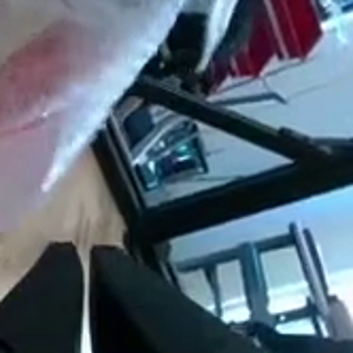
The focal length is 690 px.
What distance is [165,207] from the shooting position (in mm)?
824

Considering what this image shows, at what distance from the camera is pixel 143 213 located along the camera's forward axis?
82.6 cm

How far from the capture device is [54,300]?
3.21 inches

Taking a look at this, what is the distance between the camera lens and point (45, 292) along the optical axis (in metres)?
0.085

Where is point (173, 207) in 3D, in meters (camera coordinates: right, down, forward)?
(-0.008, 0.035, 0.820)

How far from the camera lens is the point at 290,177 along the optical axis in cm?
76.9

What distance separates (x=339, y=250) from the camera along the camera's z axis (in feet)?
11.949

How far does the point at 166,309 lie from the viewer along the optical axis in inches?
3.27

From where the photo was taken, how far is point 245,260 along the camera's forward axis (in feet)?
10.731

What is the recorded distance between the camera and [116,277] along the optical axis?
0.303ft
